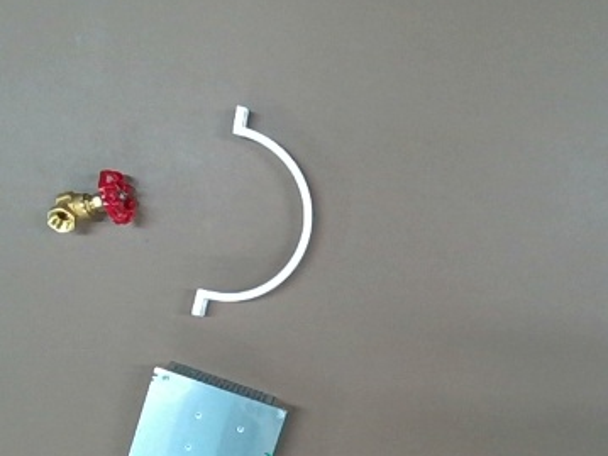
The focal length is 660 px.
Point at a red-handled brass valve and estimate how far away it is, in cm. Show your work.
Location: (114, 197)
Opposite edges: (52, 205), (134, 194)
Size in pixels = √((134 − 52)² + (205 − 194)²) = 83 px
Actual size ≈ 7.6 cm
Depth = focal length × actual size / size in pixels = 660 × 7.6 / 83 = 60.4 cm
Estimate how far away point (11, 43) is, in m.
0.61
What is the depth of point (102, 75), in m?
0.62
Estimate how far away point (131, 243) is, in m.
0.64
